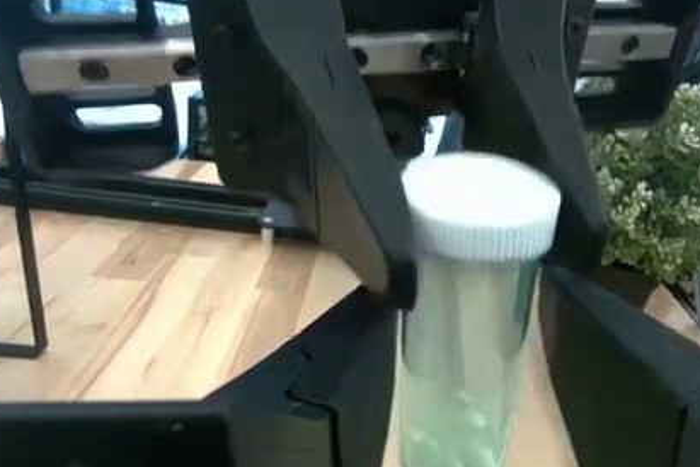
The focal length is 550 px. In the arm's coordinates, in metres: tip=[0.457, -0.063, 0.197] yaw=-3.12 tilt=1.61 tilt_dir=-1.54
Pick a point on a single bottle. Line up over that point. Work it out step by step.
Single bottle: pixel (470, 331)
Where the gripper would land: (467, 293)
Gap right in the image ≈ -0.001 m
Gap up in the image ≈ -0.016 m
Image right, in the arm's axes = (cos(yaw), sin(yaw)) = (cos(-3.12), sin(-3.12)) = (-1.000, -0.022)
Image up, in the arm's axes = (-sin(yaw), cos(yaw)) = (0.022, -1.000)
Move = gap right · image right + gap up · image up = -0.001 · (-1.000, -0.022) + (-0.016) · (0.022, -1.000) = (0.001, 0.016) m
Target = tip + move = (0.457, -0.063) + (0.001, 0.016) = (0.458, -0.047) m
Length of the move = √(0.001² + 0.016²) = 0.016 m
Lined up before the move (within 0.02 m)? 0.016 < 0.02, so yes
